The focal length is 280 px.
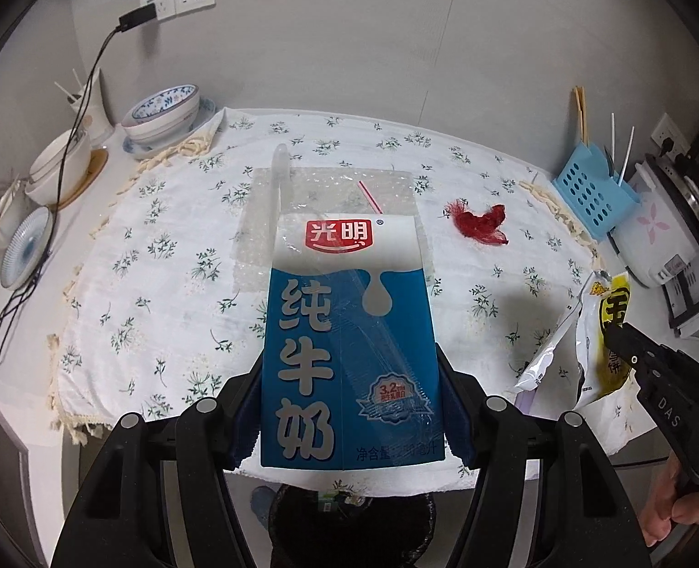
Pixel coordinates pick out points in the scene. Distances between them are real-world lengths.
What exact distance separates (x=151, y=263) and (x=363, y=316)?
0.998ft

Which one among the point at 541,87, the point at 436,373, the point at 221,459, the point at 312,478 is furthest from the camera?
the point at 541,87

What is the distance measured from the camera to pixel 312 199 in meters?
0.34

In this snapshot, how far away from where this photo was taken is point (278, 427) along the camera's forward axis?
0.267 ft

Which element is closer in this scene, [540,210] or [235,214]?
[235,214]

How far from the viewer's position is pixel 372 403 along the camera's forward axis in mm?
87

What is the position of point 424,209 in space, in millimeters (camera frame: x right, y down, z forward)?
(99, -98, 355)

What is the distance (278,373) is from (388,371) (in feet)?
0.12

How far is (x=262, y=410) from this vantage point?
0.275 feet

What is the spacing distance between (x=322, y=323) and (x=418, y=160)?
390 millimetres

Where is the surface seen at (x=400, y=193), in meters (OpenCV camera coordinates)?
(0.069, -0.122, 0.364)

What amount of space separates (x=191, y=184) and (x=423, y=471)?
45.3 cm

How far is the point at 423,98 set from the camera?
405 mm

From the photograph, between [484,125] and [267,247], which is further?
[484,125]

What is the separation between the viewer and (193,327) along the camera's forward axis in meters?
0.25

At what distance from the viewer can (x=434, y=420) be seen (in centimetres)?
8.4

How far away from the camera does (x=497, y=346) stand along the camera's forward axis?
273 mm

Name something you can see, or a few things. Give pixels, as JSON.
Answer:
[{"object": "cable", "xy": [63, 155]}, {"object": "black bin", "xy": [353, 522]}, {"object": "wrappers", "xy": [590, 335]}]
